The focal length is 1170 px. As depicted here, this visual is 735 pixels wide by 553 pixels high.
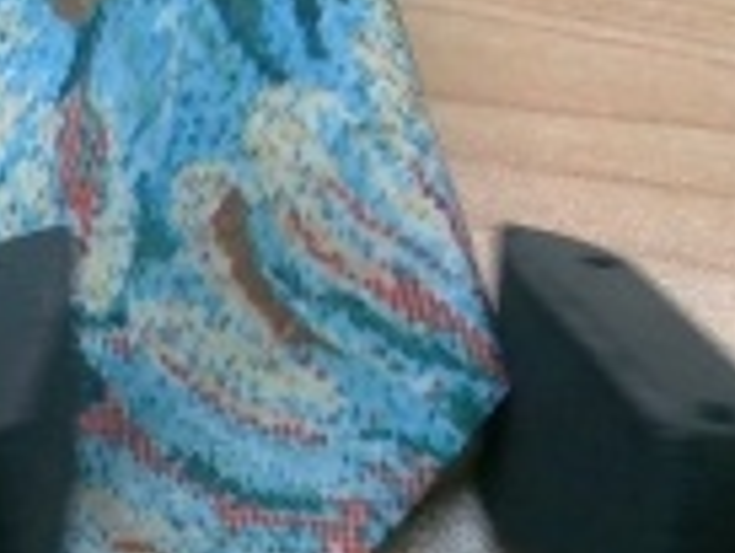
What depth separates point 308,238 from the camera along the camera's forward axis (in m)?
0.11

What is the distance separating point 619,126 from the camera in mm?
128

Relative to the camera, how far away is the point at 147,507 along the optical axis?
10.1cm

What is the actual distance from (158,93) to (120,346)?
1.21 inches

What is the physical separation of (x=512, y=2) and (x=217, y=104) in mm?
38

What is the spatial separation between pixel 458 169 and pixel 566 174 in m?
0.01

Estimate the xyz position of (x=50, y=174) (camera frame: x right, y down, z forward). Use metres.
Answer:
(-0.033, -0.011, 0.118)

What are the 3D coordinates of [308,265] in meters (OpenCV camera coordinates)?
(-0.006, -0.001, 0.110)

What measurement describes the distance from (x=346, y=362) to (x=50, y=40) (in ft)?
0.16

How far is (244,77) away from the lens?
11.7 centimetres

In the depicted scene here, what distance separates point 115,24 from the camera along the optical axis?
121 millimetres

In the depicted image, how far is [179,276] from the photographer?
10.8 cm

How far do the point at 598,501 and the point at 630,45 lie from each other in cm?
6.8

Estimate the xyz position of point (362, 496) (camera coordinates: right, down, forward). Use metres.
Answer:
(-0.001, 0.019, 0.105)

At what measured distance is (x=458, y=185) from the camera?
125mm

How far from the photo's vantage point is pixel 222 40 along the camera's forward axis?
118 mm

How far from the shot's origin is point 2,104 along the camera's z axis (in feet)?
0.40
